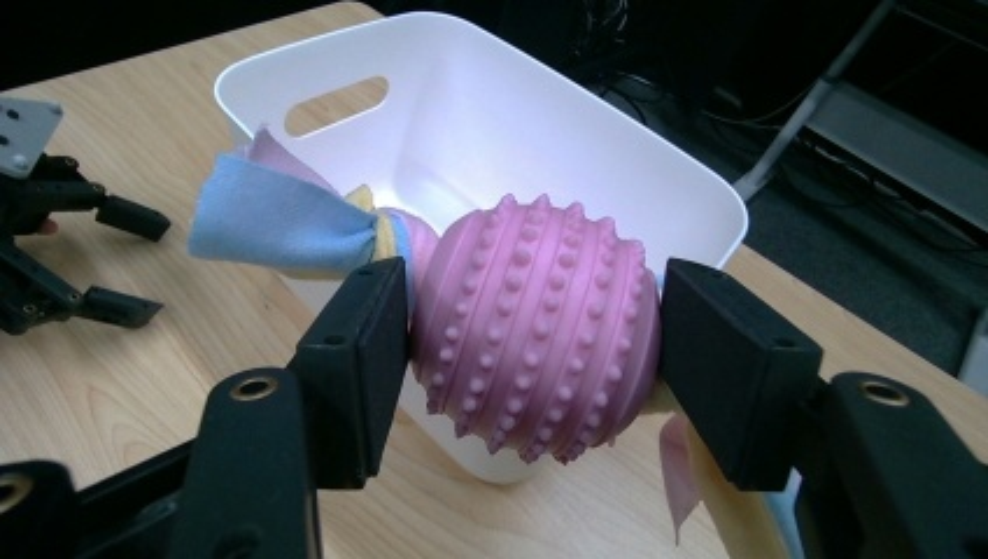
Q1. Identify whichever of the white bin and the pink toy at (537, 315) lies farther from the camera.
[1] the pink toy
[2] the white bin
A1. [2]

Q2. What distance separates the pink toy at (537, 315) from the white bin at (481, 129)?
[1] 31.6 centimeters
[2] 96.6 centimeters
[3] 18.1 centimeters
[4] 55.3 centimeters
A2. [1]

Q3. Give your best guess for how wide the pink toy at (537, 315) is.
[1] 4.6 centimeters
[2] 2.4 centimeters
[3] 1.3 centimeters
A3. [1]

